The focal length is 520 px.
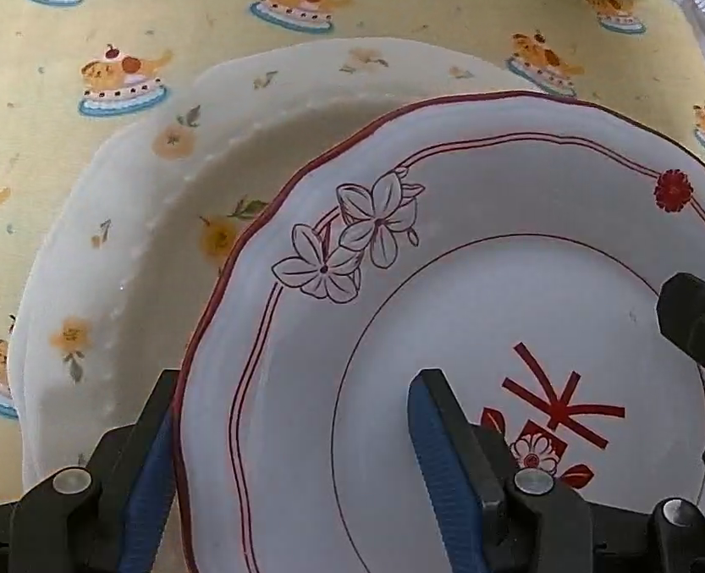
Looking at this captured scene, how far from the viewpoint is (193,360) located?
0.338ft

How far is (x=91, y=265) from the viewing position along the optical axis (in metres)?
0.12

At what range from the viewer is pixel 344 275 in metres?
0.12

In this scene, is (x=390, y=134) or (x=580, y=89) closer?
(x=390, y=134)

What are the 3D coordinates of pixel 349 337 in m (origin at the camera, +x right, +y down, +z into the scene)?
(-0.001, 0.012, 0.123)

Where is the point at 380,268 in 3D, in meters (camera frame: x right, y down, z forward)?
(0.007, -0.004, 0.126)

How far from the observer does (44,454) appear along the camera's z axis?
10.9 centimetres

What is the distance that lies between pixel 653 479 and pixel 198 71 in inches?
8.39

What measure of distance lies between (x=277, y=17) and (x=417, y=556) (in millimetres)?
203

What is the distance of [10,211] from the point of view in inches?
6.38

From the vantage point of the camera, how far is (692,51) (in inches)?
9.61

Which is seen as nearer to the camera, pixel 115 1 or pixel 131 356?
pixel 131 356

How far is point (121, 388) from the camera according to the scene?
116mm

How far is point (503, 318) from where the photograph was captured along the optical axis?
0.13m

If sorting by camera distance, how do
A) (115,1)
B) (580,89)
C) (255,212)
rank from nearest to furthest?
(255,212) → (115,1) → (580,89)

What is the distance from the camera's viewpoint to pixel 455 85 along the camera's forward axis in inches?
6.02

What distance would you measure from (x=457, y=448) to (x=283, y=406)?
40 mm

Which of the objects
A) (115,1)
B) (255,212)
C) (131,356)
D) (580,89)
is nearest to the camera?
(131,356)

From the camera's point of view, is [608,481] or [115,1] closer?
[608,481]

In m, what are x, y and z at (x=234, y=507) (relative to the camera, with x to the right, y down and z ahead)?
(-0.023, 0.046, 0.099)

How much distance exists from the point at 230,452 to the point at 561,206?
104mm

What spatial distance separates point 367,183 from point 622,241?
0.253ft

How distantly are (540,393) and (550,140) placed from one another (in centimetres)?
6.7
